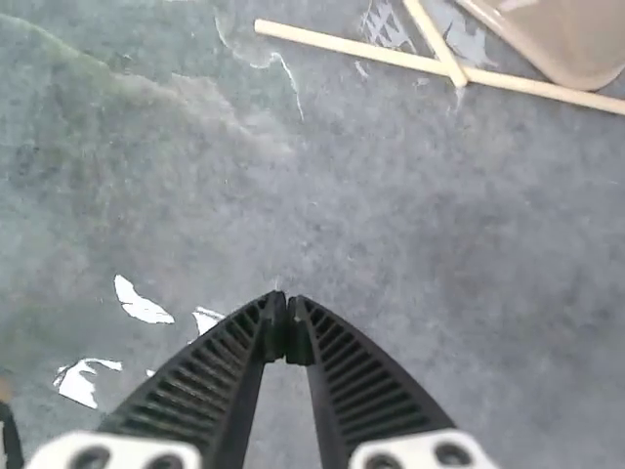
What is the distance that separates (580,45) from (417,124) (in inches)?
3.00

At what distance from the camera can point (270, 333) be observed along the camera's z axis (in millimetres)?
116

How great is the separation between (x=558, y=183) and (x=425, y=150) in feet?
0.195

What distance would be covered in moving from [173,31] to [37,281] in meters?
0.137

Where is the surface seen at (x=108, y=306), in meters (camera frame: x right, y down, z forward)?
(-0.094, 0.037, 0.211)

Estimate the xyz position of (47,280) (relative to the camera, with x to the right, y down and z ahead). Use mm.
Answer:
(-125, 25, 214)

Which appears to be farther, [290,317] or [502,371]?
[502,371]

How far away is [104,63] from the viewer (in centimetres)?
21.5

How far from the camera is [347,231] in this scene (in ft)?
0.667

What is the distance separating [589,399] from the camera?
0.631ft

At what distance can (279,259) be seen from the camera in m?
0.205

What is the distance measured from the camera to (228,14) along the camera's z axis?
211mm

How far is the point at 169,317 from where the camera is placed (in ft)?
0.684

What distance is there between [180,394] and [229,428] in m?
0.014

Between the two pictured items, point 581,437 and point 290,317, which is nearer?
point 290,317

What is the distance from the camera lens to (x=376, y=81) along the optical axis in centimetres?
20.4

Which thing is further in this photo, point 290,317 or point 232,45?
point 232,45

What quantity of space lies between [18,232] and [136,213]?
60 millimetres

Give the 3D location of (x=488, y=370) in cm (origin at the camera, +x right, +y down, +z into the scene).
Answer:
(8.0, 6.2, 19.6)

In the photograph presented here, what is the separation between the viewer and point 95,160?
214mm

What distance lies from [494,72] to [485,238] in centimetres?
7.5
